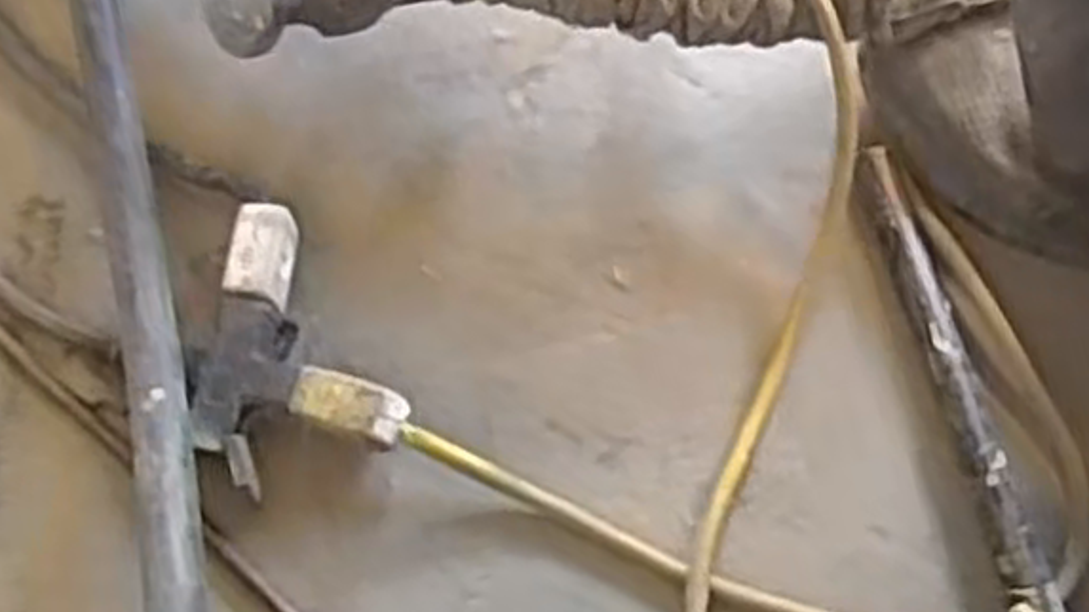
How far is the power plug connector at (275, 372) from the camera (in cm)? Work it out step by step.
Edges: (238, 208), (387, 450)
Physical span ~ 10.6 cm
Apparent span = sqrt((387 - 238)**2 + (450 - 208)**2) = 284 px
Focal length ~ 1420 px
Depth = focal length * physical span / apparent span = 1420 * 10.6 / 284 = 53.0 cm
